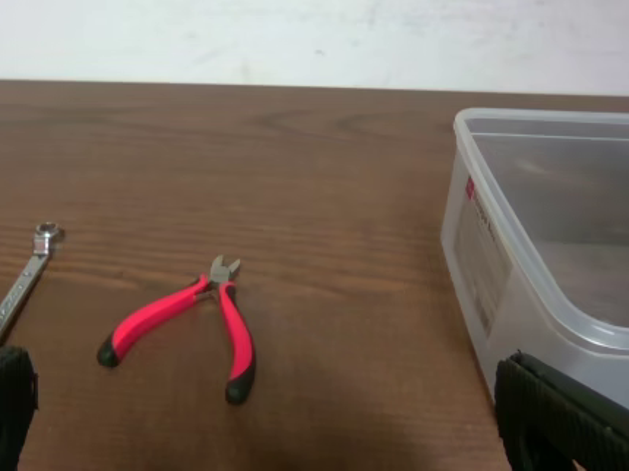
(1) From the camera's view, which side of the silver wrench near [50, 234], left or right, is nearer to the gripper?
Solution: right
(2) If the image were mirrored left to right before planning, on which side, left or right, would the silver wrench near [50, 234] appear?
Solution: right
